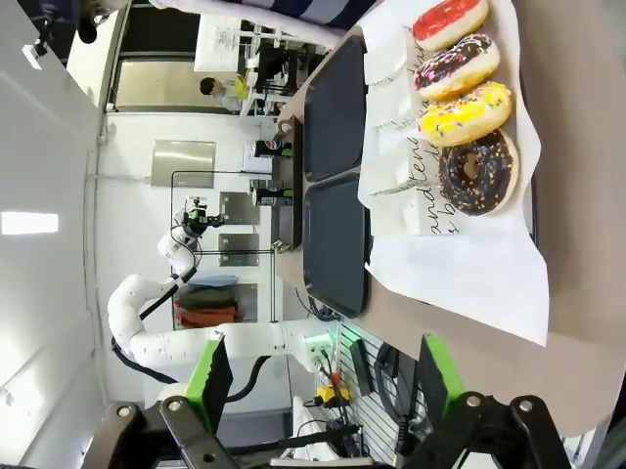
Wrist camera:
What is the true 3D distance from the donuts at (468, 113) to the spot at pixel (39, 233)?
=> 2.83 metres
Find the depth of the spot at pixel (494, 104).
=> 0.24 metres
Range to the donuts at (468, 113)?
=> 0.25 metres
